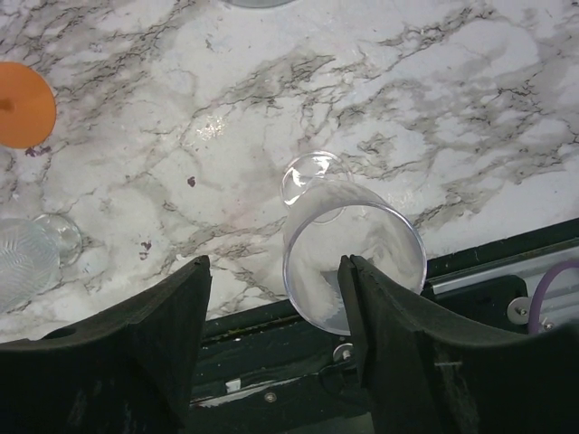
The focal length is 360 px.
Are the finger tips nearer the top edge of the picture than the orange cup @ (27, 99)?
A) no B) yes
A
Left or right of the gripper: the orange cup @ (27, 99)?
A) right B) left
B
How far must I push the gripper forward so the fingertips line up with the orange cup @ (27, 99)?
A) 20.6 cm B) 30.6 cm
A
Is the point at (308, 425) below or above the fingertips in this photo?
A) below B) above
A
